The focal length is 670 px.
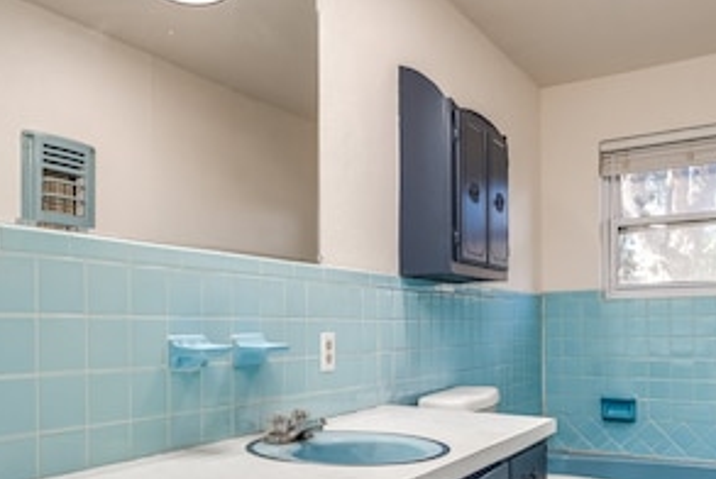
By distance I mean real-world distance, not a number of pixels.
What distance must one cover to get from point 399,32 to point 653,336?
217 centimetres

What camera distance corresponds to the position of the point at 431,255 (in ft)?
7.75

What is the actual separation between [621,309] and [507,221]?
122 centimetres

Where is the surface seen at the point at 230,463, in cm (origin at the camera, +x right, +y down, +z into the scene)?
(-26, 46, 130)

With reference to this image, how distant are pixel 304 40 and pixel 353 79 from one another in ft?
0.88

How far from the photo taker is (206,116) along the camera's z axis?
68.2 inches

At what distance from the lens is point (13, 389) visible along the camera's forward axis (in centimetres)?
108

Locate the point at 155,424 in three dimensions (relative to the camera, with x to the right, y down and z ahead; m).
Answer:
(-0.44, 0.39, 1.35)

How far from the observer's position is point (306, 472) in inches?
48.1

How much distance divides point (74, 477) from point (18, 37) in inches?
32.5

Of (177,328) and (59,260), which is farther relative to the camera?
(177,328)

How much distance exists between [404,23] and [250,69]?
3.11 ft

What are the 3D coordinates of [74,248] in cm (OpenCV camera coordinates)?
(-54, 2, 123)

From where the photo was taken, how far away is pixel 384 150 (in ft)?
7.95

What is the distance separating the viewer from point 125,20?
150 centimetres

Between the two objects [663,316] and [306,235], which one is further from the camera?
[663,316]

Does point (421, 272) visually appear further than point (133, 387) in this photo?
Yes

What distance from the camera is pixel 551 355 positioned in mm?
3857

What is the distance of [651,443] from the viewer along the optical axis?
358cm

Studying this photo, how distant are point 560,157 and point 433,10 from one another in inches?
58.3

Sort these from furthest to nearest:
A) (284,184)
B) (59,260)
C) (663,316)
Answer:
(663,316)
(284,184)
(59,260)

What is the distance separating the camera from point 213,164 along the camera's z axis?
5.60ft

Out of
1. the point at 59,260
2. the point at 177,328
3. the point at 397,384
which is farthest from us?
the point at 397,384
